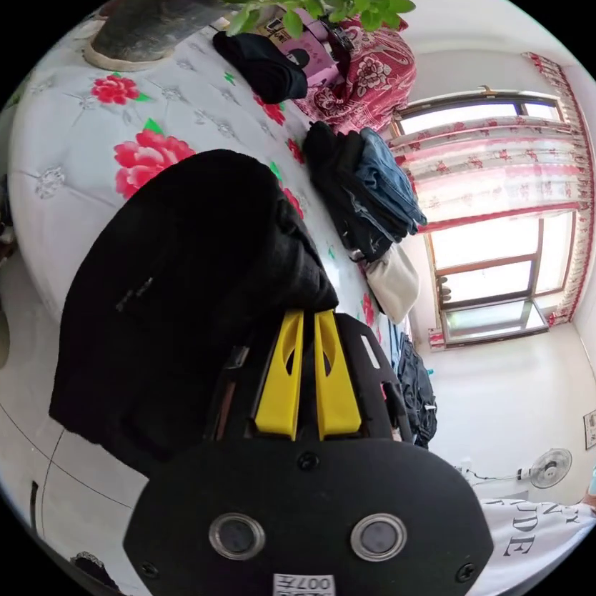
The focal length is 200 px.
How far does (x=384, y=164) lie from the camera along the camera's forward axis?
432 millimetres

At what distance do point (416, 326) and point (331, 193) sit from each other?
2.567 meters

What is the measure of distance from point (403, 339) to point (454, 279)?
5.100ft

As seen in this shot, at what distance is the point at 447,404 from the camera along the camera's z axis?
5.562ft

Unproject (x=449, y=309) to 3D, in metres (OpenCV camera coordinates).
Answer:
(2.134, 0.142, 2.327)

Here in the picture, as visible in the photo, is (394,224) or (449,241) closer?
(394,224)

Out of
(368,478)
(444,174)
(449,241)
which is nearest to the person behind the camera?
(368,478)

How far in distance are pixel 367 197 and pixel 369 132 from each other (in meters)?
0.244

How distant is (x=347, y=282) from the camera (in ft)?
1.897

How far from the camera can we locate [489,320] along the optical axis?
197.3 cm

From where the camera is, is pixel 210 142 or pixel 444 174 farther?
pixel 444 174

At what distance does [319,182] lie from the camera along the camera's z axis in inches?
18.39

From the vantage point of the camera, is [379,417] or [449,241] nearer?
[379,417]

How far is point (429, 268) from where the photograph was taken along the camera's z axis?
6.096 ft

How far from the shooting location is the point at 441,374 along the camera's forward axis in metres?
2.011

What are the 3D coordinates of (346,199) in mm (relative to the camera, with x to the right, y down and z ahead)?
(122, -258, 478)

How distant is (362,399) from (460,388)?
2.714 m

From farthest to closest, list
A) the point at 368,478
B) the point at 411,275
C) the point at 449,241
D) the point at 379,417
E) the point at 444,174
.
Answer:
the point at 449,241, the point at 444,174, the point at 411,275, the point at 379,417, the point at 368,478

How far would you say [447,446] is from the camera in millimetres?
1354

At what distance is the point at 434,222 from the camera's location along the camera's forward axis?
4.999 feet

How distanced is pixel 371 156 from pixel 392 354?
3.095ft

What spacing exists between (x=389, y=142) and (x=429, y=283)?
1.535 m

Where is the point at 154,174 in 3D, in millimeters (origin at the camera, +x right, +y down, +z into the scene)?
(-157, -132, 161)
